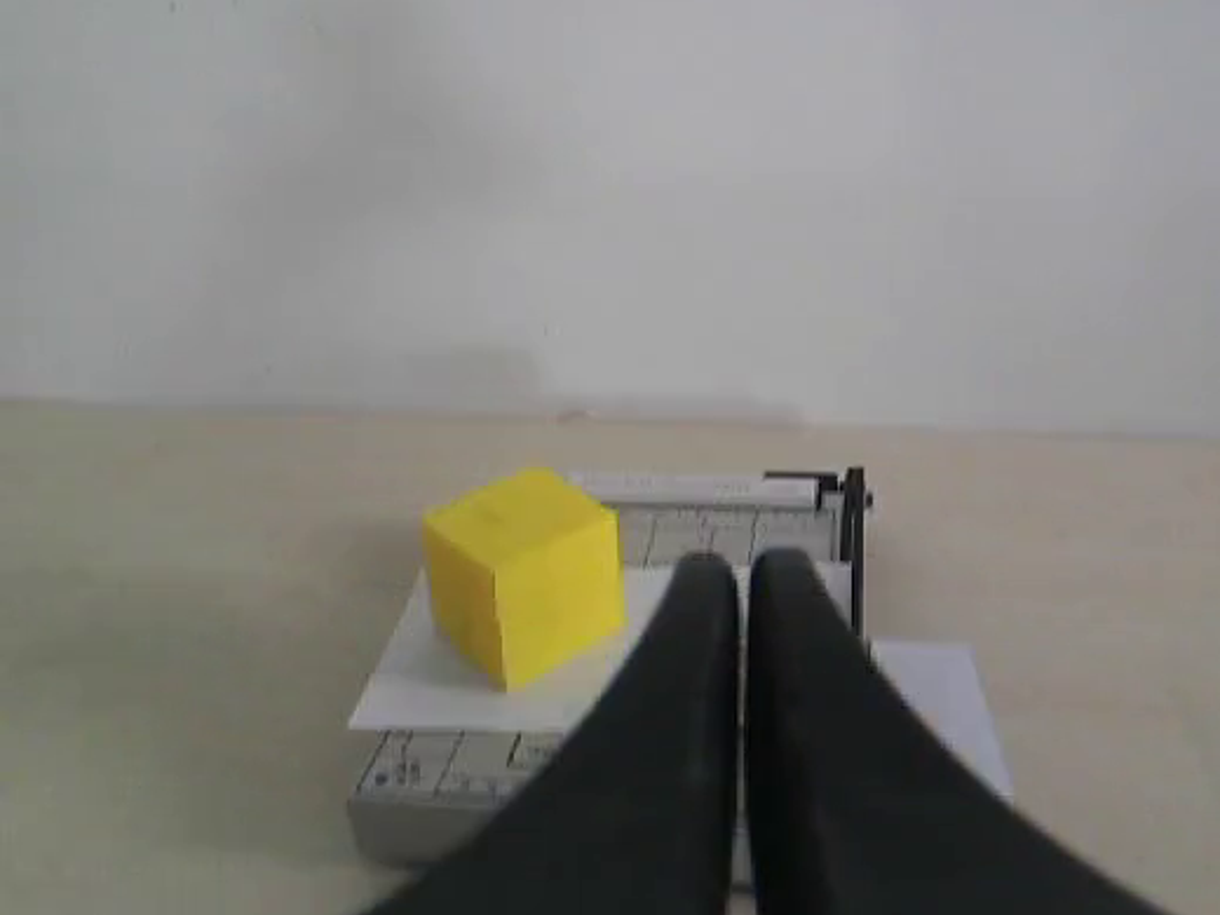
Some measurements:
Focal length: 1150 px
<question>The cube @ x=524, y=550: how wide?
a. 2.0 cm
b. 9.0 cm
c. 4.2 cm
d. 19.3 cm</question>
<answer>b. 9.0 cm</answer>
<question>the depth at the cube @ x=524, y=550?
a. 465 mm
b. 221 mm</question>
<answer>a. 465 mm</answer>
